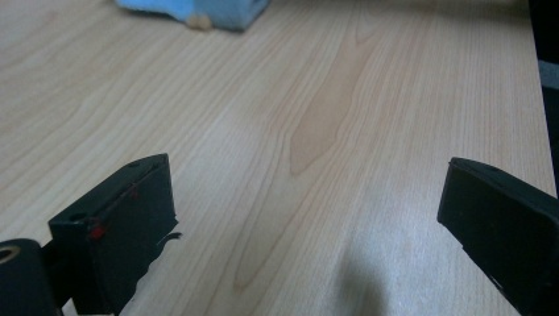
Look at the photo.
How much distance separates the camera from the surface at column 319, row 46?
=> About 0.210 metres
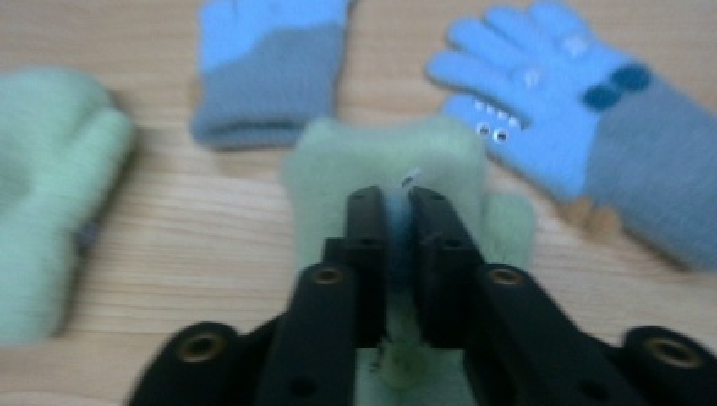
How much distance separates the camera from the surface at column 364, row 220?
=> About 0.078 metres
